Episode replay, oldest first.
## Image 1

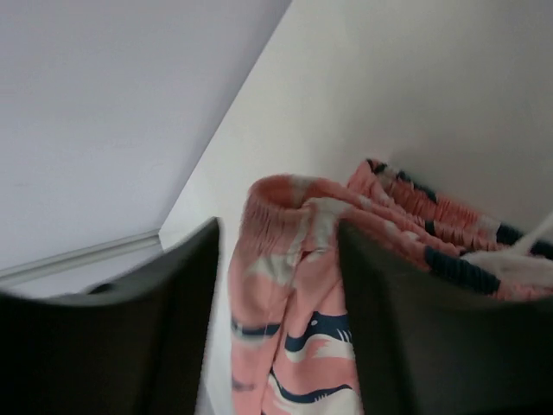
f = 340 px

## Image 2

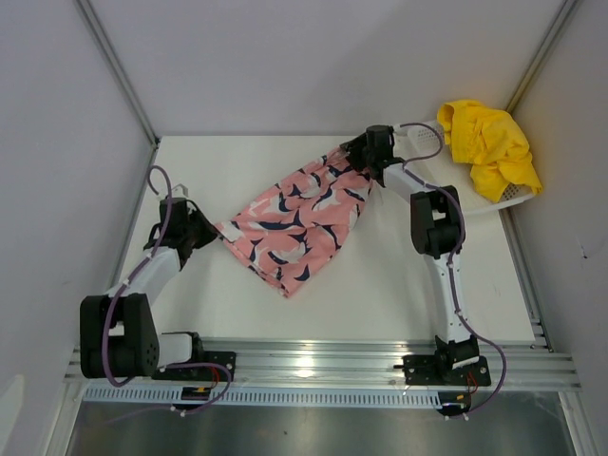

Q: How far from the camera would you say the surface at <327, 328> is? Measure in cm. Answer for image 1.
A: around 17.9 centimeters
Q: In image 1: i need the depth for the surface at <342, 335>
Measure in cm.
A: around 18.2 centimeters
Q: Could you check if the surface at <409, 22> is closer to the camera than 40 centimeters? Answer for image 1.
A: yes
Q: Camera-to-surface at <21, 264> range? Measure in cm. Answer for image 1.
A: around 48.5 centimeters
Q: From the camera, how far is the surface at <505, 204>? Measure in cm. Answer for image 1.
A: around 14.6 centimeters
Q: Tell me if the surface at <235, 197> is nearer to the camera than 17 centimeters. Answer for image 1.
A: no
